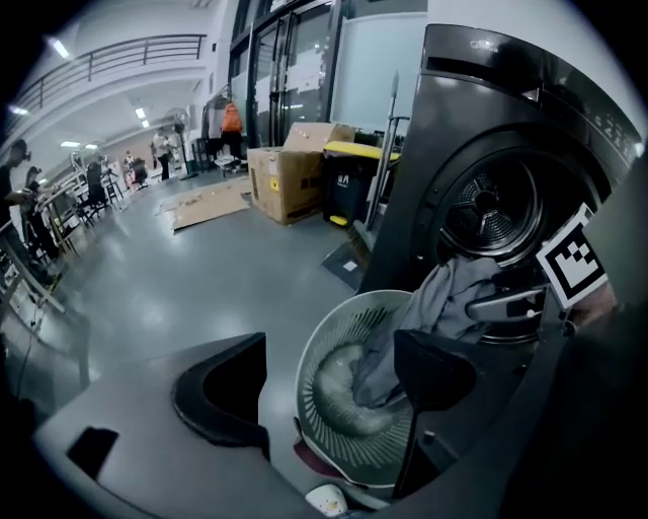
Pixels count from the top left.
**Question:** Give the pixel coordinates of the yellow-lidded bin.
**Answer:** (349, 182)

